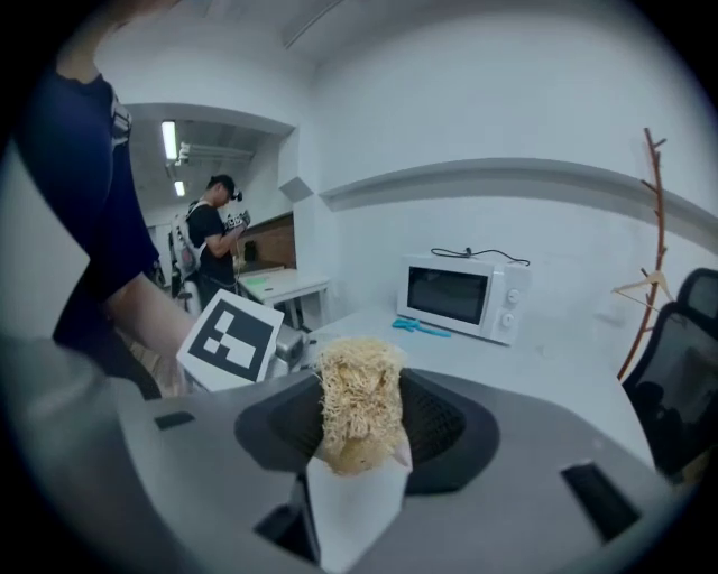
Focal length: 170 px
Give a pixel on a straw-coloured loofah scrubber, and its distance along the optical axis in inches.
(357,404), 3.6 in
